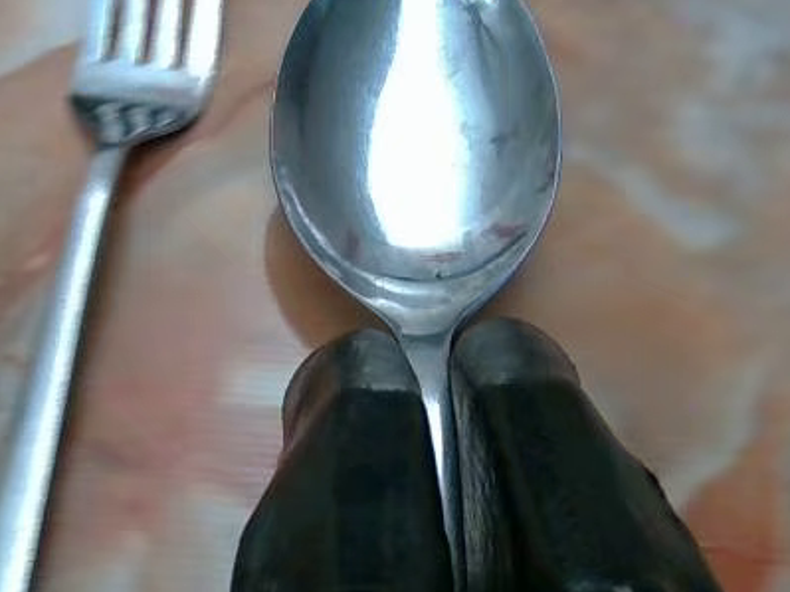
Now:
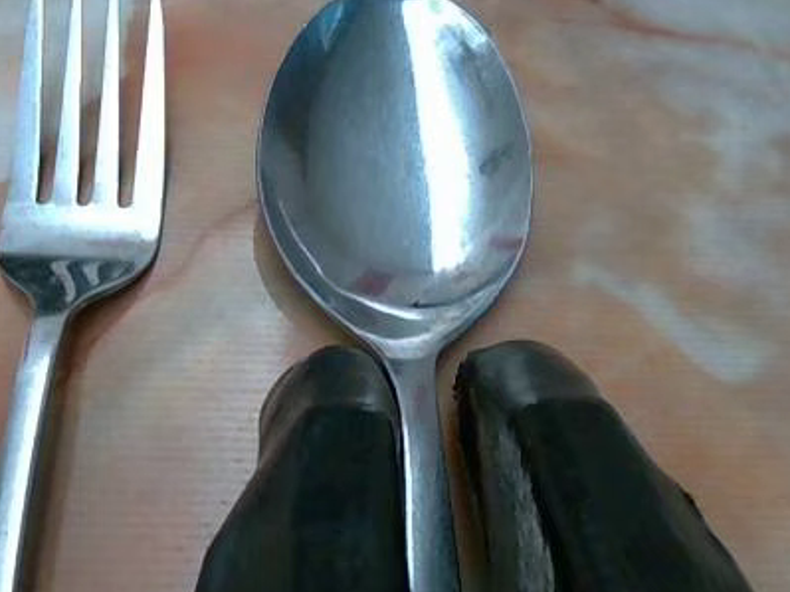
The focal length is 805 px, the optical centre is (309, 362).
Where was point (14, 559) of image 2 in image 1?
[72, 329]
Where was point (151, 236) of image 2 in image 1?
[201, 91]
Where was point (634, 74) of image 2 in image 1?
out of view
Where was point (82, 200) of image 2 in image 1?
[143, 61]
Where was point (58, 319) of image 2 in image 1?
[115, 155]
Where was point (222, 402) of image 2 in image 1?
[250, 229]
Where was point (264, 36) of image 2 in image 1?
out of view
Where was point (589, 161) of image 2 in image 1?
[593, 58]
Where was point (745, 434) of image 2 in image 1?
[700, 293]
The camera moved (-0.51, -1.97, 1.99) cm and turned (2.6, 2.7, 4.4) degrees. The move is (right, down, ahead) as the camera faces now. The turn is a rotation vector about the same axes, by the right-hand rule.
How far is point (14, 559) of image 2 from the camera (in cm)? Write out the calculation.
In image 1: (72, 329)
Lens distortion: small
With the camera's turn undone = (72, 329) rotated by (-2.6, -2.7, -4.4) degrees = (30, 385)
Parallax in y = 385 - 559 = -174 px
Pixels from centre = 385 - 362 = 23 px
Depth = (focal length * move down - pixels from centre * move ahead) / parallax = (805 * (-1.97) - 23 * 1.99) / (-174) = (-1585.85 - 45.77) / (-174) = -1631.62 / (-174) = 9.4 cm
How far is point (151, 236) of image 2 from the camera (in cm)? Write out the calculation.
In image 1: (201, 91)
Lens distortion: small
With the camera's turn undone = (201, 91) rotated by (-2.6, -2.7, -4.4) degrees = (145, 139)
Parallax in y = 139 - 236 = -97 px
Pixels from centre = 139 - 362 = -223 px
Depth = (focal length * move down - pixels from centre * move ahead) / parallax = (805 * (-1.97) - (-223) * 1.99) / (-97) = (-1585.85 - (-443.77)) / (-97) = -1142.08 / (-97) = 11.8 cm
